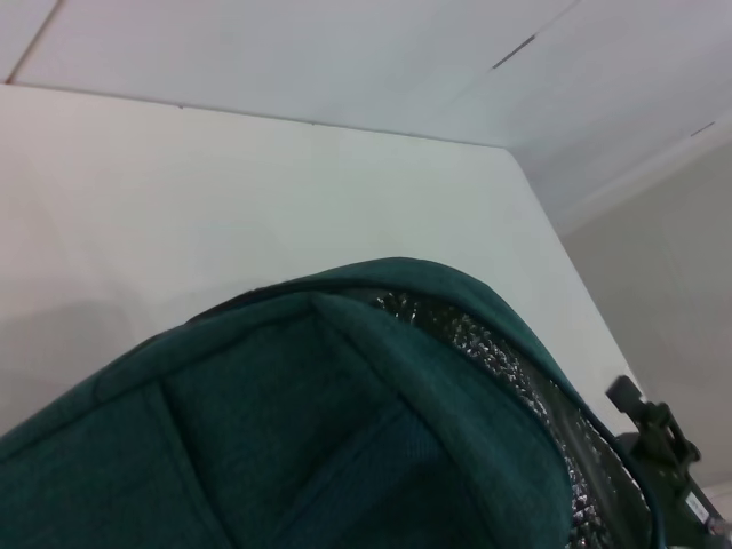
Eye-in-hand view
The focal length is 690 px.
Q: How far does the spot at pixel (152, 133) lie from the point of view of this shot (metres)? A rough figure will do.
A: 0.43 metres
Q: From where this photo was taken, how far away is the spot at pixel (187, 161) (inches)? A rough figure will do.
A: 17 inches
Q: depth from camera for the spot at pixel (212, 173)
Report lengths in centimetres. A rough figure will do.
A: 45 centimetres
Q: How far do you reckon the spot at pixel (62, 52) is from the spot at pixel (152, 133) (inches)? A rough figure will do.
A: 3 inches
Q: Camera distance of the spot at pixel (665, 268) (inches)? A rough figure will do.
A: 64 inches
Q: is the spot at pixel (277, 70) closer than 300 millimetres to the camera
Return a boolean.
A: false
